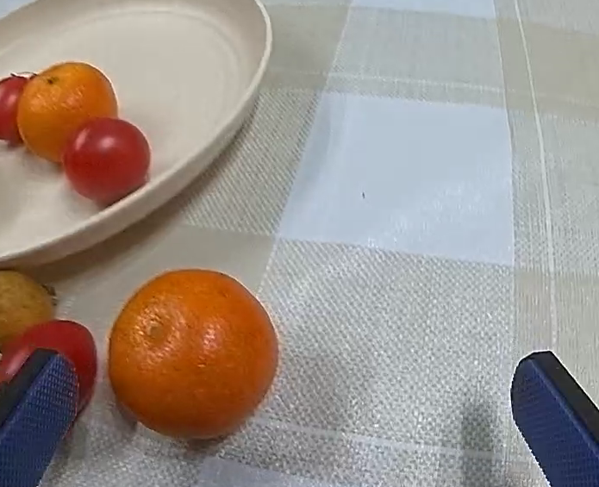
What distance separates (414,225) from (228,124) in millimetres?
69

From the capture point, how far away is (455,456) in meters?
0.125

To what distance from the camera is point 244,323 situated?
0.395 ft

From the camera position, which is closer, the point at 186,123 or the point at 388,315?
the point at 388,315

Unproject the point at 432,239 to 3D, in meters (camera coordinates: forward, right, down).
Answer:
(0.167, 0.043, -0.001)

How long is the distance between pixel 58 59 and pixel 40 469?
0.770 ft

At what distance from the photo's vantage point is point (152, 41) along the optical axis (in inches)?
9.85

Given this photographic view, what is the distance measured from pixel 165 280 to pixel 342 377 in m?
0.055

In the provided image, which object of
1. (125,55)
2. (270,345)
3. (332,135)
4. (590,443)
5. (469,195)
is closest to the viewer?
(590,443)

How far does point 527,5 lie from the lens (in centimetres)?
25.2

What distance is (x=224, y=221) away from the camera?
0.180m

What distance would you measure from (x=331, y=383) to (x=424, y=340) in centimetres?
2.9

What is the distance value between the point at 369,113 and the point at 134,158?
0.094 metres

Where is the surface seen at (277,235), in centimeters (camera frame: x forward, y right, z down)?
(17.4, -0.7, -0.3)

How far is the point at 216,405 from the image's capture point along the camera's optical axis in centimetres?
11.4

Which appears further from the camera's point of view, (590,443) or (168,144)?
(168,144)

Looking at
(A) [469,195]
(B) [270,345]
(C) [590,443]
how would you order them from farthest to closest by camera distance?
1. (A) [469,195]
2. (B) [270,345]
3. (C) [590,443]

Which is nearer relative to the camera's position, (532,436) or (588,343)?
(532,436)

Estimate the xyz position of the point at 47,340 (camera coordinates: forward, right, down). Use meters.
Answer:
(0.132, -0.069, 0.027)

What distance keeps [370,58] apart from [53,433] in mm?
199

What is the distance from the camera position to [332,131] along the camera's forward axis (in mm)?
203

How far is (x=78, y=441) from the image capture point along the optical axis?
5.36 inches

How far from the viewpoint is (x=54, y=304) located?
0.547 ft
